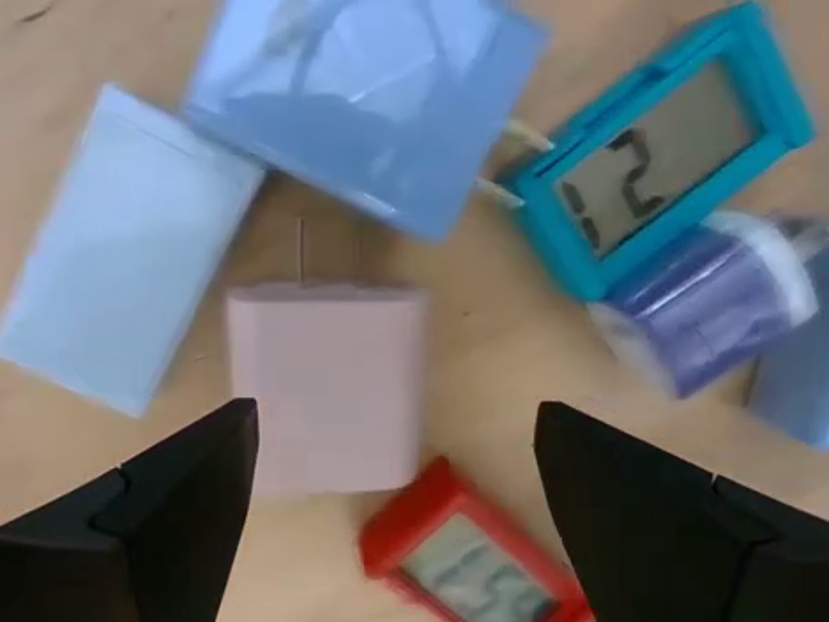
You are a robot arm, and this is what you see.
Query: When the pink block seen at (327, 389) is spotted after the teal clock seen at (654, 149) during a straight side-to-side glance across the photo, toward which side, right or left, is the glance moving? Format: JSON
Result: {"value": "left"}
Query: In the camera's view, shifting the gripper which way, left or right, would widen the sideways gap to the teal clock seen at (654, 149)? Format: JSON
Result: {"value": "left"}
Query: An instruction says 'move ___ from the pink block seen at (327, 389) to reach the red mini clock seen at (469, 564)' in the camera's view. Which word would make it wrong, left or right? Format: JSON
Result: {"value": "left"}
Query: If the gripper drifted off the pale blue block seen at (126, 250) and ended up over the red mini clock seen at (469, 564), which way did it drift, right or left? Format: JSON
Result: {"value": "right"}
